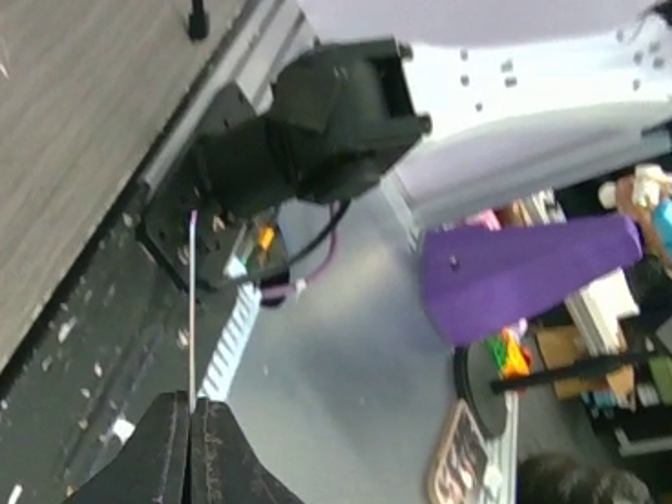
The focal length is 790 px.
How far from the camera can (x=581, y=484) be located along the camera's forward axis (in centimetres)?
328.2

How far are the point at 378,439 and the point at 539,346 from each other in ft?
2.048

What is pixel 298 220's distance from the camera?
66.1cm

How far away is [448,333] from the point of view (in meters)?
0.869

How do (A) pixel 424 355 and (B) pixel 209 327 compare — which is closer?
(B) pixel 209 327

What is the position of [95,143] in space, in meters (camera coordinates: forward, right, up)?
(0.462, -0.144, 0.066)

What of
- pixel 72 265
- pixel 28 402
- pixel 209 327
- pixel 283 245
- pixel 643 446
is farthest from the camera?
pixel 643 446

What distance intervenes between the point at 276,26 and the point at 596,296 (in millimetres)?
936

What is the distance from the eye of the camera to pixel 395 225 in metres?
0.850

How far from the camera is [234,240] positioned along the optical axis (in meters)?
0.544

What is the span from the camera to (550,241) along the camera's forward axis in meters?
0.825

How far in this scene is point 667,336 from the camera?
0.776 meters

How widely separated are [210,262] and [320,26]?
37.9 cm

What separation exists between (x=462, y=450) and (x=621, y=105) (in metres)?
0.397

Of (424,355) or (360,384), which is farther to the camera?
(424,355)

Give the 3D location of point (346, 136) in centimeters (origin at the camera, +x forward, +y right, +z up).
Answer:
(46.0, 0.4, 6.5)

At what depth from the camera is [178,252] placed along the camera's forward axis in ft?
1.603

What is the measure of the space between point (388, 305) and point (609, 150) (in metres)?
0.255

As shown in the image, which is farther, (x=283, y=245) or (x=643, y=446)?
(x=643, y=446)

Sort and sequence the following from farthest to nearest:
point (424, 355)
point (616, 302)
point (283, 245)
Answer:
1. point (616, 302)
2. point (424, 355)
3. point (283, 245)

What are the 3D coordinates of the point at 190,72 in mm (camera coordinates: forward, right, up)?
(584, -108, 133)

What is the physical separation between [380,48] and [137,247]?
0.183 metres

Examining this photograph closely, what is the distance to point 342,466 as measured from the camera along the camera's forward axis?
0.601 m
